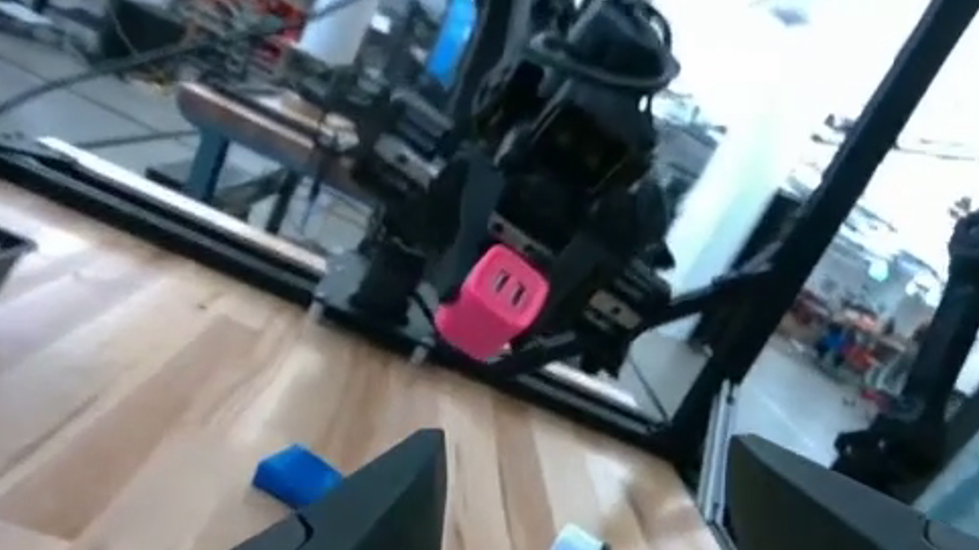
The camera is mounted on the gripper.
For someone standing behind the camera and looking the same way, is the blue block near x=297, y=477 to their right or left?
left
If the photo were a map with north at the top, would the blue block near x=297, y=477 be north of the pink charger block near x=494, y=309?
no
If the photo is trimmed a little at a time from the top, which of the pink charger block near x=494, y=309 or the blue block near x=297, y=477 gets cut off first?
the pink charger block
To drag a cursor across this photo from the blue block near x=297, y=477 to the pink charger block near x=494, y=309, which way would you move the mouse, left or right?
right
